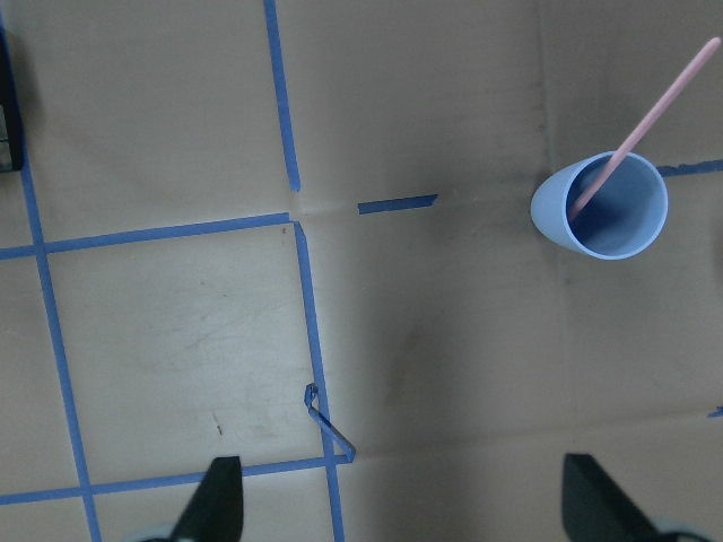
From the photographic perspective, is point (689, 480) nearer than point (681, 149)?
No

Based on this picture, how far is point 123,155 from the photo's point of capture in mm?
470

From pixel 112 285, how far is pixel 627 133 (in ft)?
1.61

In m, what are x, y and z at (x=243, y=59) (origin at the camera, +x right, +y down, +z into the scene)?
(-0.109, -0.186, 0.461)

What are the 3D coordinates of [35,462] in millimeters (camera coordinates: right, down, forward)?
(-320, 186, 503)

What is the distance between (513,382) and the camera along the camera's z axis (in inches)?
19.73

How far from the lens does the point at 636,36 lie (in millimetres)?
464

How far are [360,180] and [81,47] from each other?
271 mm

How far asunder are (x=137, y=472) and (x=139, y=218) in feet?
0.81

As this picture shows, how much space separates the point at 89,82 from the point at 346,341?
0.33 metres

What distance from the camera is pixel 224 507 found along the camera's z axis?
4.98 inches

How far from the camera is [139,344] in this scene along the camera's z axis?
0.49m

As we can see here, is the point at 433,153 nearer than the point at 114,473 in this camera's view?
Yes

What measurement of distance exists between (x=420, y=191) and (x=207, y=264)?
0.682 ft

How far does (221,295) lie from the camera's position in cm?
48.7

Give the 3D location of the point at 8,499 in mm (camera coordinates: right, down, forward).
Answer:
(-350, 225, 507)

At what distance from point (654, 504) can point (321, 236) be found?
425mm

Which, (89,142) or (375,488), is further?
(375,488)

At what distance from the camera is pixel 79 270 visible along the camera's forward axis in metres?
0.48

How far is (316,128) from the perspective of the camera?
469 mm

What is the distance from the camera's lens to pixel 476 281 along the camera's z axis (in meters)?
0.49
